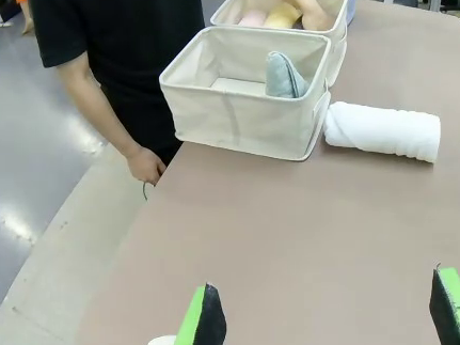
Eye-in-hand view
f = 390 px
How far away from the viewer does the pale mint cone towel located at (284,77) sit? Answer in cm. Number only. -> 60
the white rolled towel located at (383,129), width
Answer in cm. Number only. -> 8
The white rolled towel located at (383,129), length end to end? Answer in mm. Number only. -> 208
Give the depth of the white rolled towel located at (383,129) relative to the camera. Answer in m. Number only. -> 0.66
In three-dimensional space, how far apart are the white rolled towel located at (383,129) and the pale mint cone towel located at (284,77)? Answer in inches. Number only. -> 8
